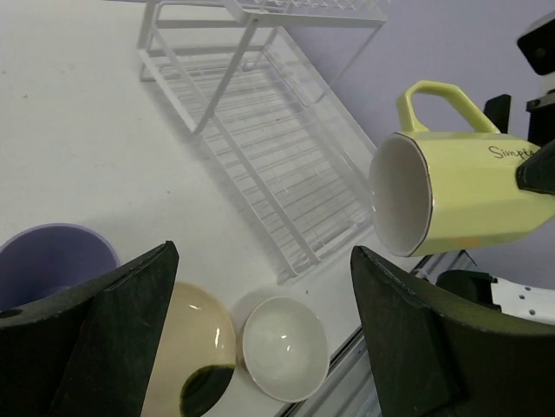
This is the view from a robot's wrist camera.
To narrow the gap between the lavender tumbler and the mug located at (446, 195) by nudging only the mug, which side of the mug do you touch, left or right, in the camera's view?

right

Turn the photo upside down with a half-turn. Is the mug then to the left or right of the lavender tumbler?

left

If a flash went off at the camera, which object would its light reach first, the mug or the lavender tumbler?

the mug

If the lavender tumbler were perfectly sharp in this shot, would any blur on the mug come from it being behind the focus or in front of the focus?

in front of the focus

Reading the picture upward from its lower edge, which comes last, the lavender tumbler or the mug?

the mug

